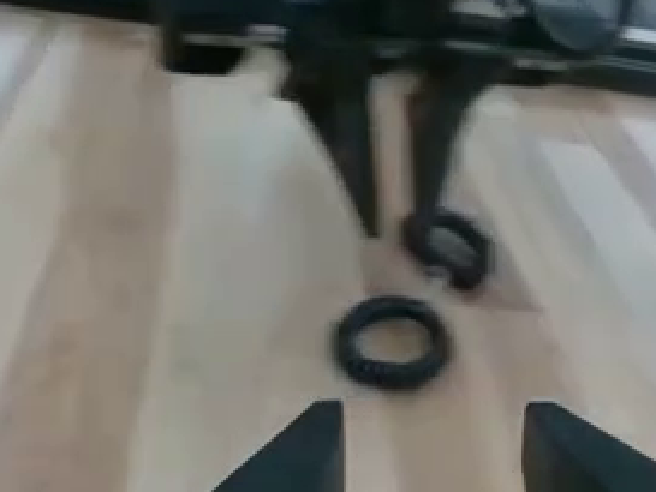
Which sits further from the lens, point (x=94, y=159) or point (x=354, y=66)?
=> point (x=94, y=159)
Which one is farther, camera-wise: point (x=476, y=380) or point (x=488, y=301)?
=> point (x=488, y=301)
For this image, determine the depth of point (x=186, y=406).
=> around 0.269 meters
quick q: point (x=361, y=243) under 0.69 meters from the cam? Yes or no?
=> yes
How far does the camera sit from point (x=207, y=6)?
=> around 0.304 meters
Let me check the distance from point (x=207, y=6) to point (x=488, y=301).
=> around 0.171 meters
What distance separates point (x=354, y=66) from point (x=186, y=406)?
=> around 0.146 meters
